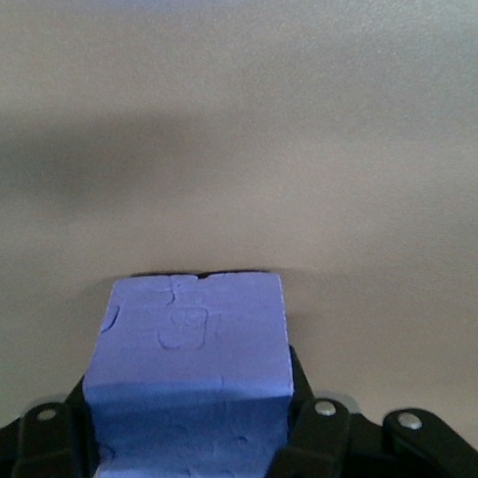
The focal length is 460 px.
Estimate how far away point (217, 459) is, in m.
0.120
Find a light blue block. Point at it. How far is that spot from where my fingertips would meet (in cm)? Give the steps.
Where the fingertips would meet: at (199, 363), depth ≈ 16.4 cm
Light blue block: at (188, 384), depth ≈ 11.7 cm
Forward = object depth - fingertip depth = 11.7 - 16.4 = -4.7 cm
Right of the fingertips ≈ 0.0 cm
Down from the fingertips ≈ -1.2 cm
Straight-line distance = sqrt(forward^2 + right^2 + down^2) = sqrt((-4.7)^2 + 0.0^2 + (-1.2)^2) = 4.9 cm
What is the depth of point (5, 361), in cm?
18.9
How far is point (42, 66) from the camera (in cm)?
15.0
